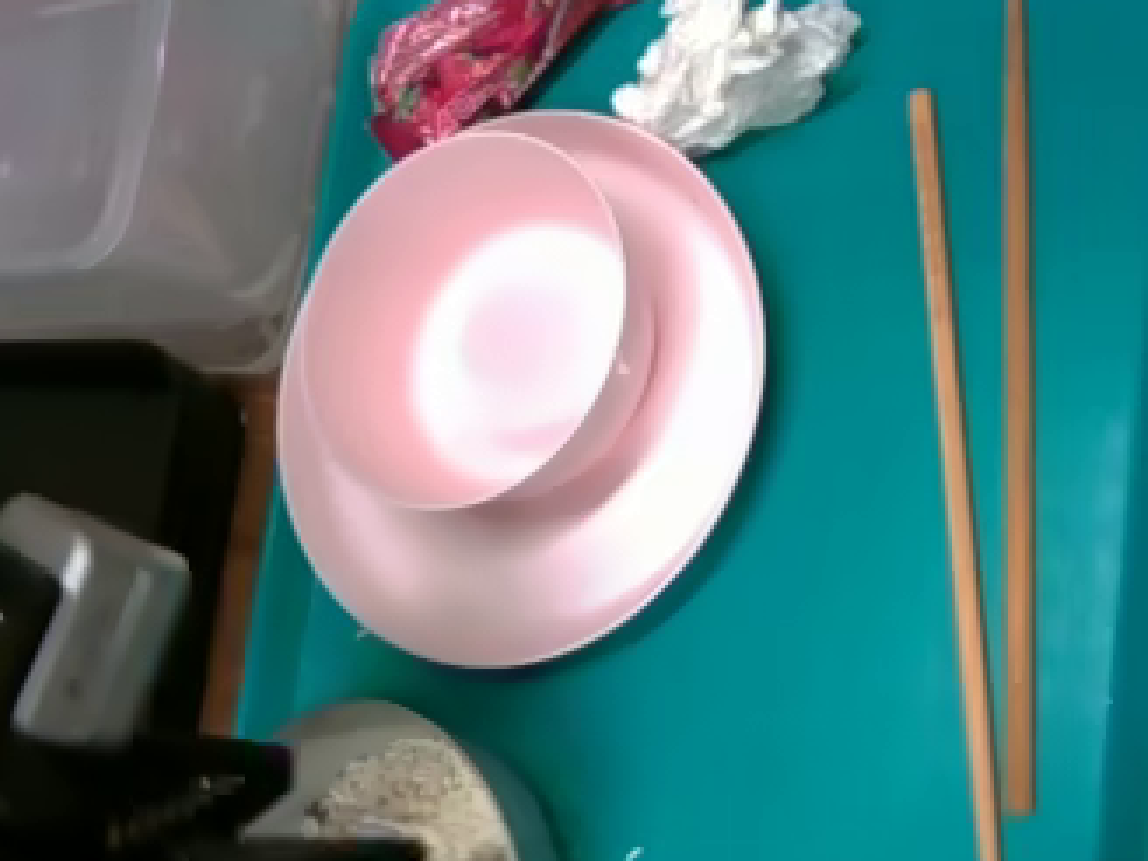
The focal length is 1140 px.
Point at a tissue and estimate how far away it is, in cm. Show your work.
Pixel: (733, 71)
Opposite edges: (671, 28), (818, 102)
Size in pixels = √((818 - 671)² + (102 - 28)²) = 165 px
True size ≈ 5.0 cm
Distance = focal length × true size / size in pixels = 1140 × 5.0 / 165 = 34.5 cm
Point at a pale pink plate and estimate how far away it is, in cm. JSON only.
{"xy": [498, 582], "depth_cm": 37.4}
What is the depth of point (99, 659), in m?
0.224
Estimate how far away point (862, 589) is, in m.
0.328
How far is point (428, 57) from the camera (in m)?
0.400
